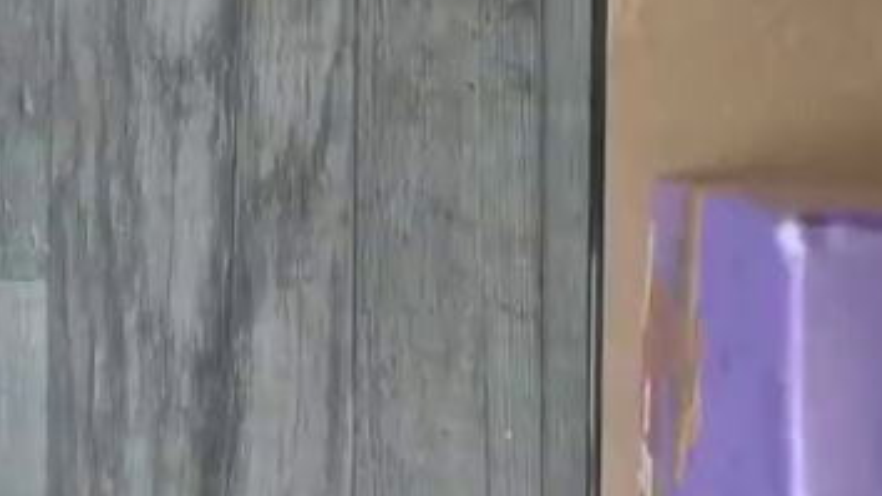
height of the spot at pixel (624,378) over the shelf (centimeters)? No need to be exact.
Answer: 0
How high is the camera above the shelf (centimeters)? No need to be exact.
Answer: 31
